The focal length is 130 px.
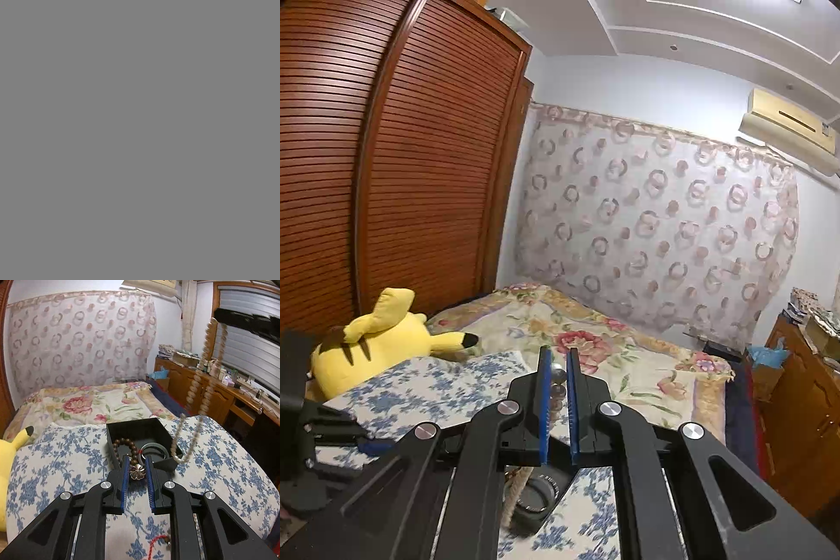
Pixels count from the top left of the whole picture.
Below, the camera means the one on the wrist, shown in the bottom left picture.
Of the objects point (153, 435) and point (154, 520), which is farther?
point (153, 435)

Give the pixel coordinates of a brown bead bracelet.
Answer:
[127,443]

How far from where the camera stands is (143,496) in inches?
8.59

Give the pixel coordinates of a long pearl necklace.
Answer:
[200, 383]

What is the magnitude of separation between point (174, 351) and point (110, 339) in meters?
0.954

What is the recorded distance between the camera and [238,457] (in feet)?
1.054

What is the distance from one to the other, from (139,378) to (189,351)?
0.989 metres

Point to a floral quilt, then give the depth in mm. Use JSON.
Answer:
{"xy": [86, 405], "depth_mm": 1006}

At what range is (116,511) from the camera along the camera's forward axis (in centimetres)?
6.4

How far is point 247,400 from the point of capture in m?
1.000

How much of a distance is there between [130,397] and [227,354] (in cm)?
151.8

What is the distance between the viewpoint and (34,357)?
1276 millimetres

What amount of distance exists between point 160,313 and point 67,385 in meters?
1.923

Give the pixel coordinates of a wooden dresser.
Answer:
[213,392]

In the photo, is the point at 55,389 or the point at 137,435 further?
the point at 55,389

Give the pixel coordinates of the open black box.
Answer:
(112, 439)

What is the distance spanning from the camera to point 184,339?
1810 mm

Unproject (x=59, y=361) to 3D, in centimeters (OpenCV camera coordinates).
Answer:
(-114.4, -86.3, 151.3)

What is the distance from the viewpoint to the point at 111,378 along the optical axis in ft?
6.692

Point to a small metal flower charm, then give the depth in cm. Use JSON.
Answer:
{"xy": [137, 471], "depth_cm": 12.1}

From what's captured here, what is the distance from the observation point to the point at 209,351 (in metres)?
1.610

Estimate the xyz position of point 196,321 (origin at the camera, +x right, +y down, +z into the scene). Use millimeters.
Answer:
(929, -1638, 1591)

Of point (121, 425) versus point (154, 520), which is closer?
point (154, 520)
